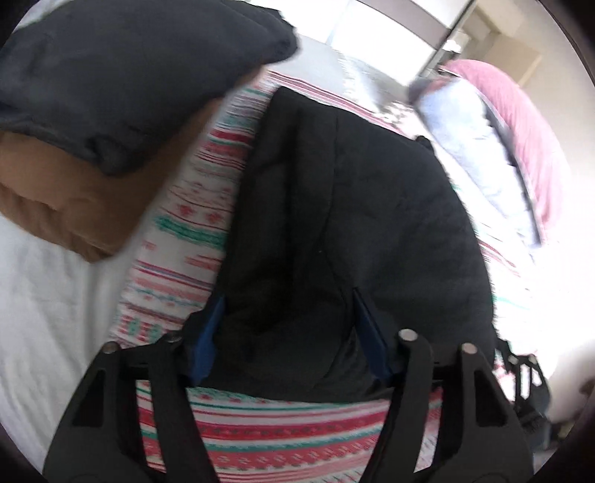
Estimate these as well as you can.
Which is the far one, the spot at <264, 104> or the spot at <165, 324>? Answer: the spot at <264, 104>
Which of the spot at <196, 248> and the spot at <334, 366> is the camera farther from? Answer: the spot at <196, 248>
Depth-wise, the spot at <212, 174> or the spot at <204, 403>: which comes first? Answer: the spot at <204, 403>
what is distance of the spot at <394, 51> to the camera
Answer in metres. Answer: 1.405 metres
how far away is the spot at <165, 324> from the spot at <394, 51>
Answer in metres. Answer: 2.373 metres
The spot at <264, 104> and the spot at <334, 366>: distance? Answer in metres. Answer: 0.365 metres
